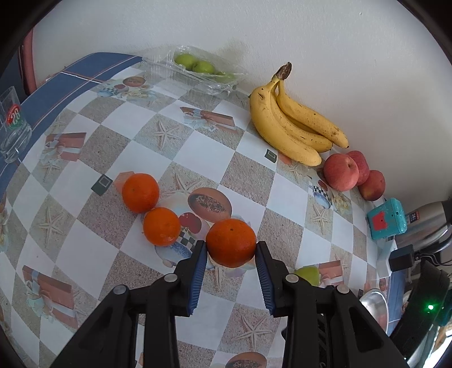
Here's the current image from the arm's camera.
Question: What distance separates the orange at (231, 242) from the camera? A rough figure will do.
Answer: 11 cm

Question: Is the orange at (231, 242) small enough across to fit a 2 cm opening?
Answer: no

